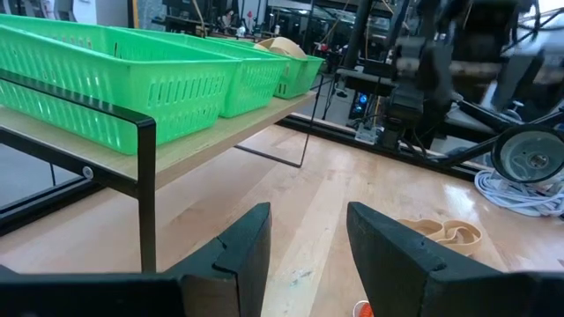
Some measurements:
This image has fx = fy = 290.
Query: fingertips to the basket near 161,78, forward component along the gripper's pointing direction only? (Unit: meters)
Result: 0.065
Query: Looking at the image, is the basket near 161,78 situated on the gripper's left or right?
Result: left
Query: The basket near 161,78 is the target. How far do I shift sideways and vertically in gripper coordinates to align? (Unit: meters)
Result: left by 0.078, up by 0.045
